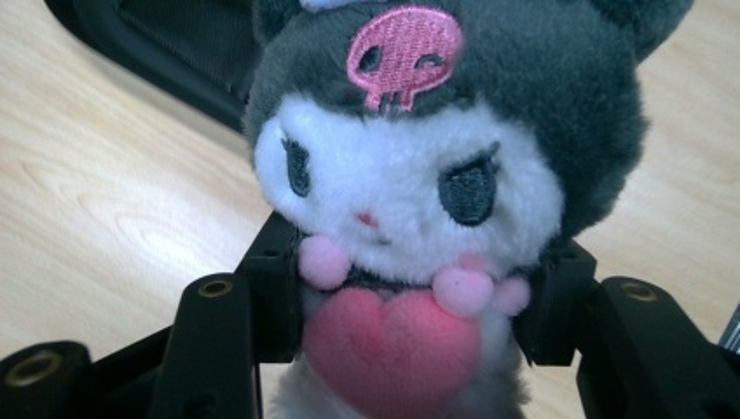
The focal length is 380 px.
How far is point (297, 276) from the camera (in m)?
0.081
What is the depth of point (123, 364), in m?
0.065
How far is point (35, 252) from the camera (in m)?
0.263
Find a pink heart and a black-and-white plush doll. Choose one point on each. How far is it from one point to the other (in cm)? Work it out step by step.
Pink heart: pixel (391, 351), depth ≈ 7.2 cm
Black-and-white plush doll: pixel (445, 123), depth ≈ 6.4 cm
Difference in the image plane ≈ 4.3 cm
Depth difference = 7.2 - 6.4 = 0.8 cm
Straight-line distance = √(difference in the image plane² + depth difference²) = √(4.3² + 0.8²) = 4.4 cm
